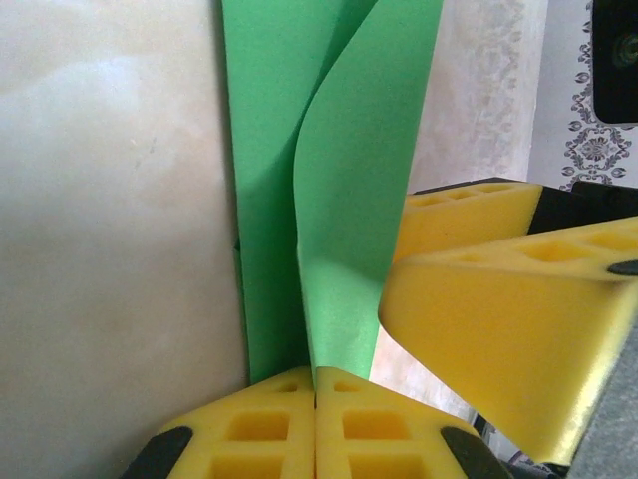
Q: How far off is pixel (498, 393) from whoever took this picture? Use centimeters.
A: 6.6
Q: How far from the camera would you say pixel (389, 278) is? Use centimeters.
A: 7.9
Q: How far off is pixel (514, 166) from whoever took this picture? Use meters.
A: 0.389
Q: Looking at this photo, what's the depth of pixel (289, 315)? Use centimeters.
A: 8.8
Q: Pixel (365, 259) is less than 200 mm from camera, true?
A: yes
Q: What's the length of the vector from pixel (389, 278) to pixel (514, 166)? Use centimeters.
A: 37.2
